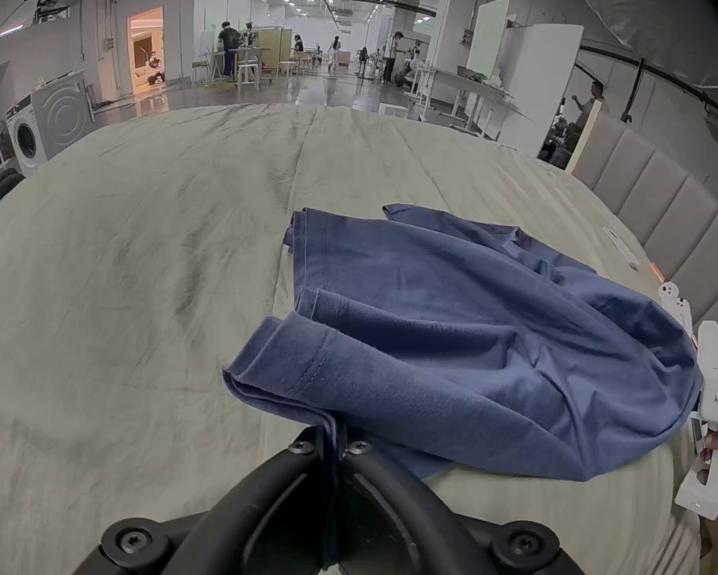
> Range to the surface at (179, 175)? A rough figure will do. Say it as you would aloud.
Three hundred thirty millimetres.
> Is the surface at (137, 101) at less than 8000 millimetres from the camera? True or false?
True.
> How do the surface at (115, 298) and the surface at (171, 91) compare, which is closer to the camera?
The surface at (115, 298).
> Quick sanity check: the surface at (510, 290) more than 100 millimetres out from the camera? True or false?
True.
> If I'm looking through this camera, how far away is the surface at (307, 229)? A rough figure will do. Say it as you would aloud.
Two hundred forty-three millimetres.
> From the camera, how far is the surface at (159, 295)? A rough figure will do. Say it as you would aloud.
One hundred eighty-nine millimetres.
